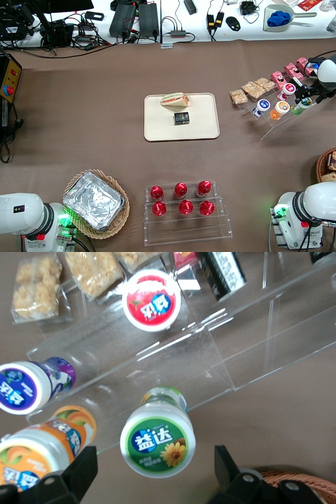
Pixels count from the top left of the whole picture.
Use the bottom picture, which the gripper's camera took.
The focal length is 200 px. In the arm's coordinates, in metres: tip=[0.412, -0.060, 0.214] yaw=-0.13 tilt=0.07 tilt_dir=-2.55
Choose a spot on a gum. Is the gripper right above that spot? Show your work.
Gum: at (158, 441)
Going straight down, the gripper lands at: (157, 448)
Offset right in the picture ≈ 0.002 m
Offset up in the picture ≈ 0.009 m
Picture right, in the arm's axes = (cos(yaw), sin(yaw)) = (cos(-0.13), sin(-0.13)) = (0.992, -0.130)
Picture up, in the arm's axes = (-sin(yaw), cos(yaw)) = (0.130, 0.992)
Move = offset right * picture right + offset up * picture up = 0.002 * (0.992, -0.130) + 0.009 * (0.130, 0.992) = (0.003, 0.009) m
New position = tip + move = (0.412, -0.060) + (0.003, 0.009) = (0.415, -0.051) m
Length of the move = sqrt(0.003^2 + 0.009^2) = 0.009 m
Lined up (within 0.02 m)? 0.009 < 0.02, so yes
